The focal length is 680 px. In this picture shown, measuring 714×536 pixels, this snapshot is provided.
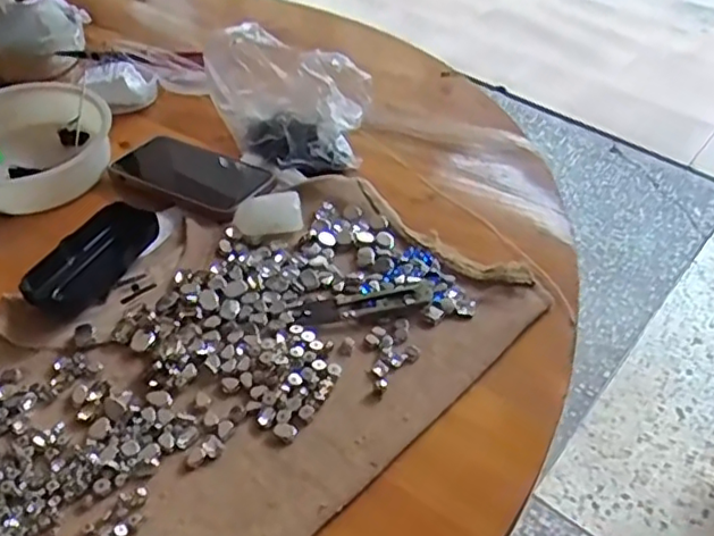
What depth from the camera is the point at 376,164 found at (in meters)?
0.624

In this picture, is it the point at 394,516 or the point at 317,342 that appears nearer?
the point at 394,516

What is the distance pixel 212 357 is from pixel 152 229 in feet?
0.407

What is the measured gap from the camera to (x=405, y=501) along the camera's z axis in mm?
400

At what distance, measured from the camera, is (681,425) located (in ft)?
4.085

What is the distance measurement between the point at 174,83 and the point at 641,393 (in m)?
1.022

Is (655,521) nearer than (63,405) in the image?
No

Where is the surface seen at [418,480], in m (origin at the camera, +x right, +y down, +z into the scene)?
(0.037, 0.127, 0.408)

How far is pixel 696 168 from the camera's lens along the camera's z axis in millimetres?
1639

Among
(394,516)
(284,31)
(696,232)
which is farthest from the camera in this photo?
(696,232)

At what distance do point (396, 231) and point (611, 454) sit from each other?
0.859m

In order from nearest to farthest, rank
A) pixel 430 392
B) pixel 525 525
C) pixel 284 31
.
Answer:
pixel 430 392
pixel 284 31
pixel 525 525

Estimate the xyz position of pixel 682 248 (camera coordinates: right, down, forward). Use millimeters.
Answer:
(721, -44, 1514)

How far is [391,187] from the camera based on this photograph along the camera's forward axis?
1.964ft

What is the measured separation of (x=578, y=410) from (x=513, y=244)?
83.1 centimetres

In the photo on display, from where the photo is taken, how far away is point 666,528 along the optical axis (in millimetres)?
1116

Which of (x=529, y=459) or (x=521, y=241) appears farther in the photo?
(x=521, y=241)

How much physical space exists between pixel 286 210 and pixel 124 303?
0.141 metres

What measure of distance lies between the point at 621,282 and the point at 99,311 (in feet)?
4.083

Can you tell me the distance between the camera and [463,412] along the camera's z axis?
0.441m

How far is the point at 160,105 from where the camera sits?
2.306 feet

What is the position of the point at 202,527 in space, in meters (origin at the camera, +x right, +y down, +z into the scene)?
(-0.087, 0.145, 0.384)

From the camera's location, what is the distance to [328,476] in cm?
40.5
